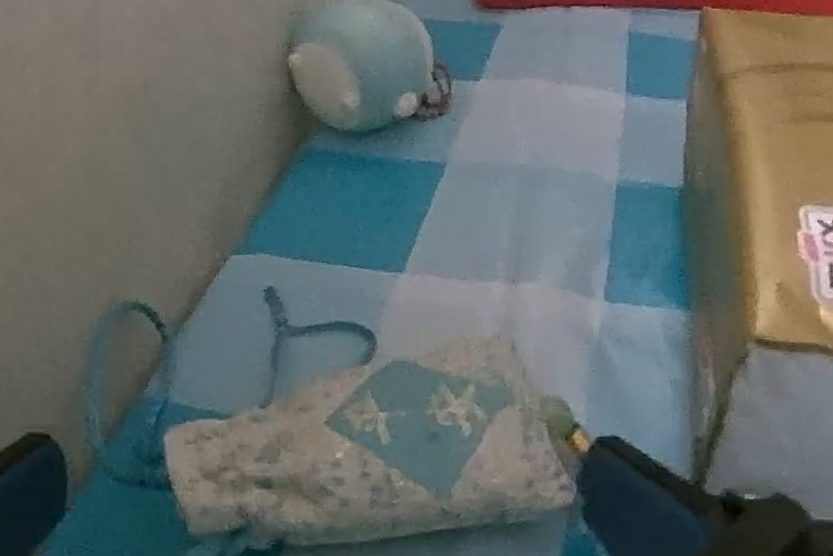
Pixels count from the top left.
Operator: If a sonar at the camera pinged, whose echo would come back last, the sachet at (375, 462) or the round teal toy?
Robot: the round teal toy
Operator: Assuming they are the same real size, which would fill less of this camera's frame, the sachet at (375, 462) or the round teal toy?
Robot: the round teal toy
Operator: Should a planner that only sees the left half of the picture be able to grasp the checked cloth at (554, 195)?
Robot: no
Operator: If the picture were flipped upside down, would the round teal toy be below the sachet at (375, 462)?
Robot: yes
